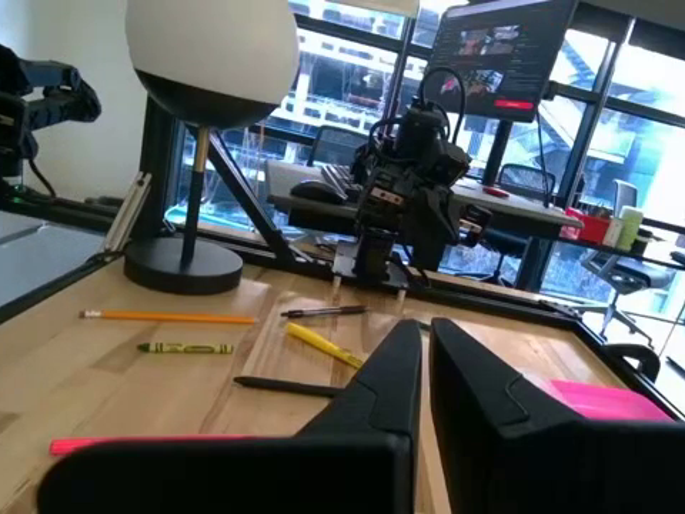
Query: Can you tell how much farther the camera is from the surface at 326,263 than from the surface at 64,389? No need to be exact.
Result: 388 mm
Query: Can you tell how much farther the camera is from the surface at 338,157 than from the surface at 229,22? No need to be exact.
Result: 2823 mm
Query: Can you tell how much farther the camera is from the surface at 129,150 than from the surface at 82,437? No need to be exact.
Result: 2909 mm
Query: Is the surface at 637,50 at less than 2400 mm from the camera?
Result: No
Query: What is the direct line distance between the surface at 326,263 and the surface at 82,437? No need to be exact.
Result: 476 mm
